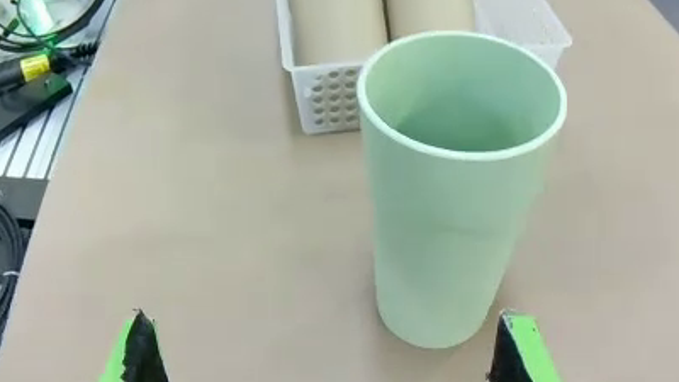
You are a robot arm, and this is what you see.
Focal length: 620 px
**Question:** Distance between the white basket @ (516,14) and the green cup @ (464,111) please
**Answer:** roughly 258 millimeters

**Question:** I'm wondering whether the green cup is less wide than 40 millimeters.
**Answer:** no

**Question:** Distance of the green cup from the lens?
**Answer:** roughly 293 millimeters

